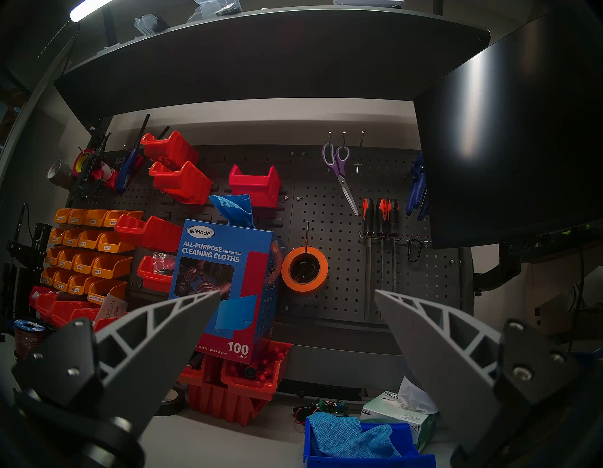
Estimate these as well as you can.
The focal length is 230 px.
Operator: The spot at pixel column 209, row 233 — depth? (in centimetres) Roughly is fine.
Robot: Roughly 43 centimetres from the viewpoint.
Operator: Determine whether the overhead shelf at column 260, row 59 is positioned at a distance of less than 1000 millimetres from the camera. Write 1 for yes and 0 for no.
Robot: 1
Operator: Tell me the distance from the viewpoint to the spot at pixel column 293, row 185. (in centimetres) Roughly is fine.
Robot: That's 67 centimetres.
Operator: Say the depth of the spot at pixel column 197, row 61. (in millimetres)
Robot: The spot at pixel column 197, row 61 sits about 609 millimetres away.
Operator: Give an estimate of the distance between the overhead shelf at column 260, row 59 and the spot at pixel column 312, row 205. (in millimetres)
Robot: My estimate is 447 millimetres.
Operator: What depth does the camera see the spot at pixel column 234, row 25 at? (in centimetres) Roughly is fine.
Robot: Depth: 50 centimetres.
